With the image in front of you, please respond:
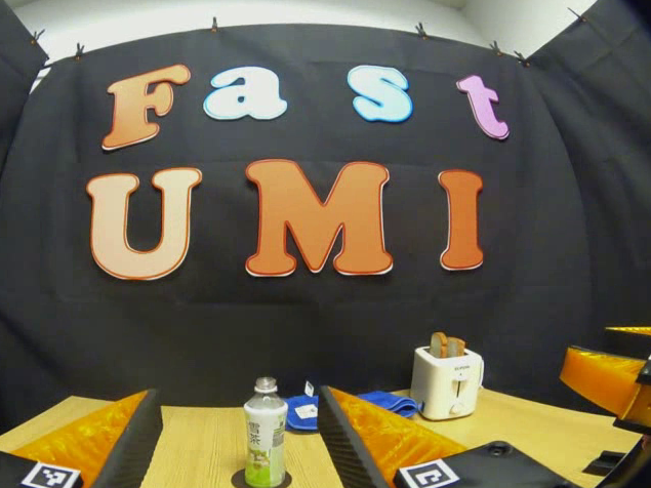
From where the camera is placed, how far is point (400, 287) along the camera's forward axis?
0.775m

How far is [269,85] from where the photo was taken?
2.738 ft

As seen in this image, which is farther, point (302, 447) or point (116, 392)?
point (116, 392)

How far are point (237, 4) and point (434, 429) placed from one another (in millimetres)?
1693

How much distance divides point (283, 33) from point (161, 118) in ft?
1.843

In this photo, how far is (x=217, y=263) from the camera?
27.06 inches

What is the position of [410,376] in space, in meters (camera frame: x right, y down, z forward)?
(0.243, 0.381, 0.777)

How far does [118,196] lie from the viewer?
0.676 m

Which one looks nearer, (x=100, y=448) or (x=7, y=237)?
(x=100, y=448)

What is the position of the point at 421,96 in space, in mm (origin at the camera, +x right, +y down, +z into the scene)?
(328, -502, 895)

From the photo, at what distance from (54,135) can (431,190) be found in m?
1.075

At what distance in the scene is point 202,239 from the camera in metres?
0.691

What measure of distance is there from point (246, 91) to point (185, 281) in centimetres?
61.6

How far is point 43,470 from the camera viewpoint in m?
0.042

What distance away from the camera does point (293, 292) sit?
713mm

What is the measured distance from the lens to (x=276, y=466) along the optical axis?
0.334 meters

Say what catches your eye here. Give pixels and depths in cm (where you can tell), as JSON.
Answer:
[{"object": "green-and-white label", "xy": [263, 444], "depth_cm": 33.1}, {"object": "folded blue cloth", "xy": [375, 402]}]

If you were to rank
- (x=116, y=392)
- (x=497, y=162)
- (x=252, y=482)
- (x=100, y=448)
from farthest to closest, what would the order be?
(x=497, y=162), (x=116, y=392), (x=252, y=482), (x=100, y=448)
